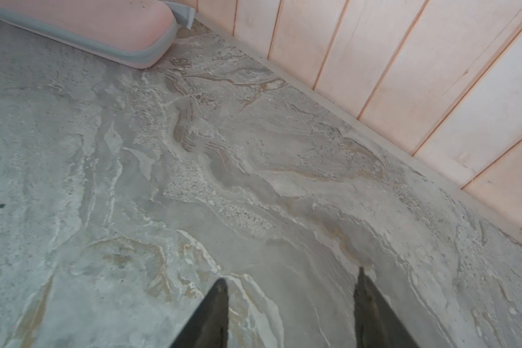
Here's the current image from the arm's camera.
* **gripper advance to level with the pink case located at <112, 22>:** 219mm.
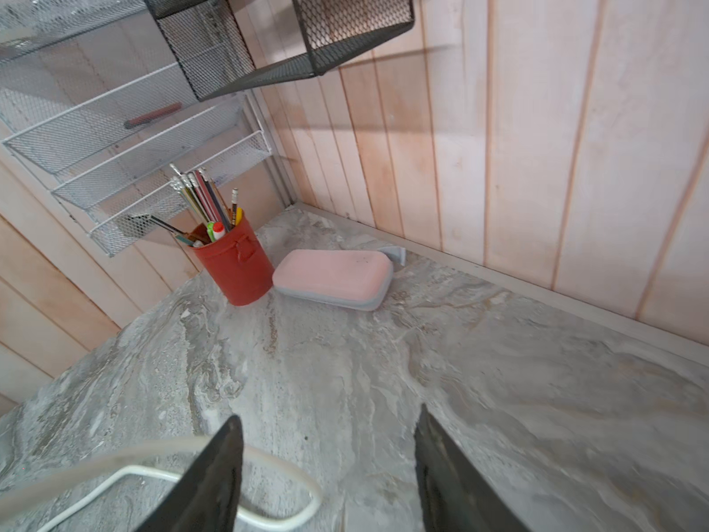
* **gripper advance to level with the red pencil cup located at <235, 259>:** 327mm.
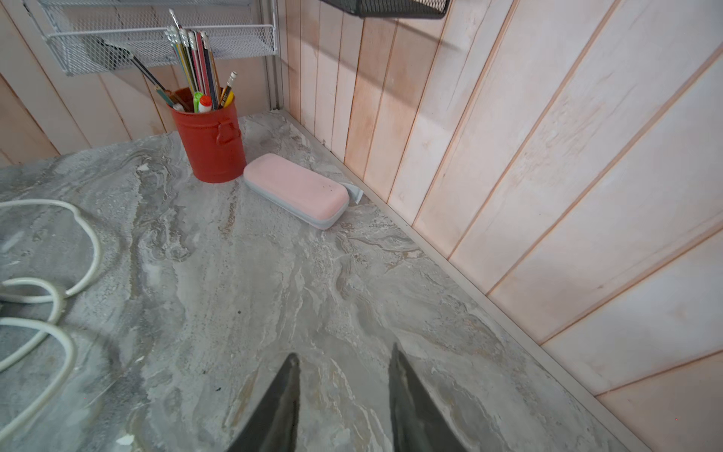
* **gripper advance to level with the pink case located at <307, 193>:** 292mm.
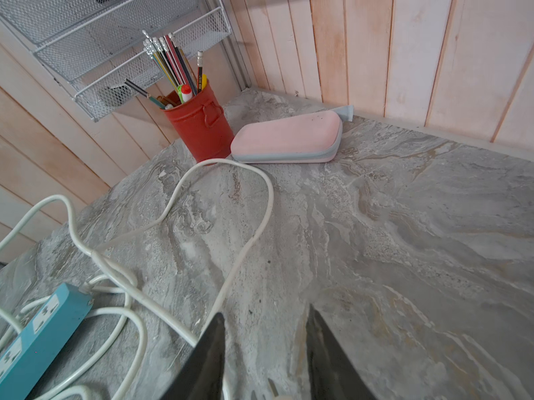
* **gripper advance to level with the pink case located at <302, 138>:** 254mm.
